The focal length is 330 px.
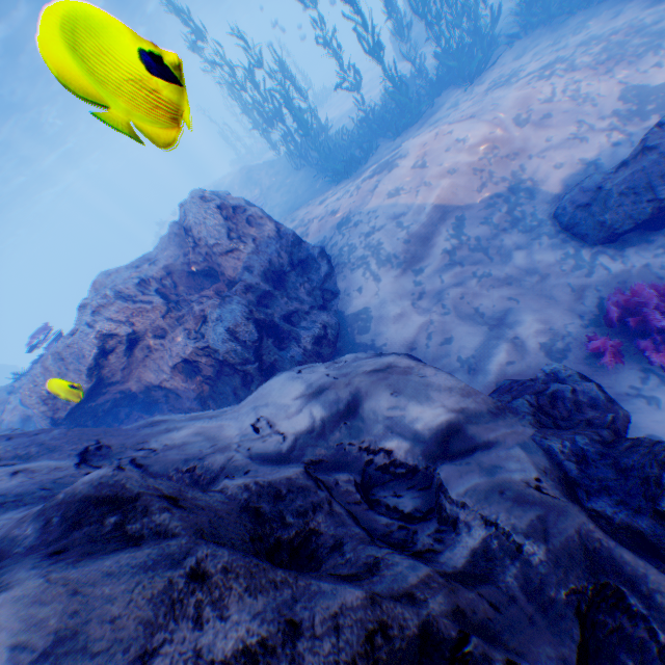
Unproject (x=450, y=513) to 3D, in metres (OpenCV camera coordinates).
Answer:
(0.86, 1.32, 2.43)

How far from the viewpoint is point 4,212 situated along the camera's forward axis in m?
36.3

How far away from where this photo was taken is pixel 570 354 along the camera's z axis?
15.9 ft

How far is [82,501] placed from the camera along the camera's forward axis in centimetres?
162

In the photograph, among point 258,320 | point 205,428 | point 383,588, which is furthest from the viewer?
point 258,320

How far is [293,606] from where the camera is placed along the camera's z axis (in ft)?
4.37

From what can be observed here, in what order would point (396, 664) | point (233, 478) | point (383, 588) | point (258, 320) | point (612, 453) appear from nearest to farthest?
point (396, 664) → point (383, 588) → point (233, 478) → point (612, 453) → point (258, 320)

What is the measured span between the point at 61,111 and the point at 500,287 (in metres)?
37.4

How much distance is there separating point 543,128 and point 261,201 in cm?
1408

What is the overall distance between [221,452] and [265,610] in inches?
79.2

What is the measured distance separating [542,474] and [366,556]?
1630mm

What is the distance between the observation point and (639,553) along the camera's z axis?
2.49 meters

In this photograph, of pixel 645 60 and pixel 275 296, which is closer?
pixel 275 296

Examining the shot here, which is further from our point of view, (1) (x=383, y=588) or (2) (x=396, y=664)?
(1) (x=383, y=588)

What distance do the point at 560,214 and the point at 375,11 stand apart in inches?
3479

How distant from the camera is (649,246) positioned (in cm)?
543

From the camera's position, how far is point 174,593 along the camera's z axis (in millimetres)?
1255

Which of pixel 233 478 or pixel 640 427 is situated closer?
pixel 233 478

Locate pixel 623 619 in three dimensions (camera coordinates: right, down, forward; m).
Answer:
(1.59, 1.57, 1.81)

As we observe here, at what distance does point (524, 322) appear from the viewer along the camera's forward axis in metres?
5.32

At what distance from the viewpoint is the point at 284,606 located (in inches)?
52.0

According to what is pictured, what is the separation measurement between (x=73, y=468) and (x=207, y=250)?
4.85 meters

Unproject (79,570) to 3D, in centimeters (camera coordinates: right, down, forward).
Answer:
(-90, 85, 119)
